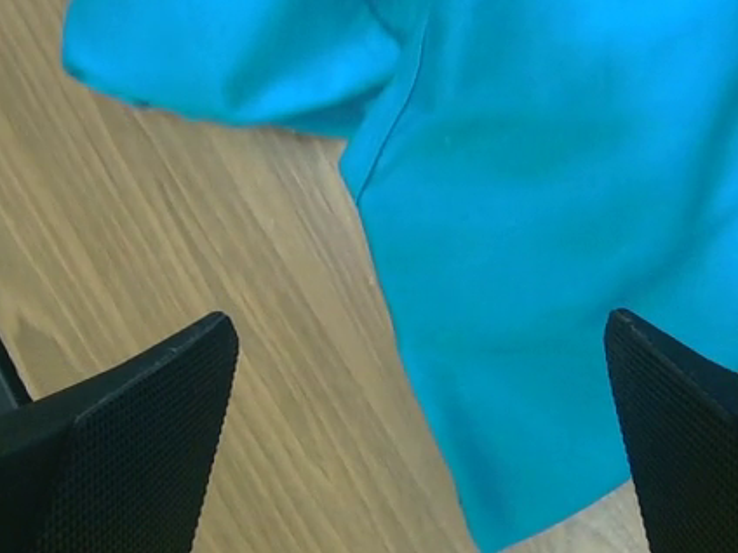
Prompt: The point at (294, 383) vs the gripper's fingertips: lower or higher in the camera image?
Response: lower

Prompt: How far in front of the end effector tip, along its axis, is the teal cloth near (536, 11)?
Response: 9 centimetres

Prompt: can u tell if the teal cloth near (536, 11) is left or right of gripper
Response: right

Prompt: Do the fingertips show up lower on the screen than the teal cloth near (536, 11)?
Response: yes

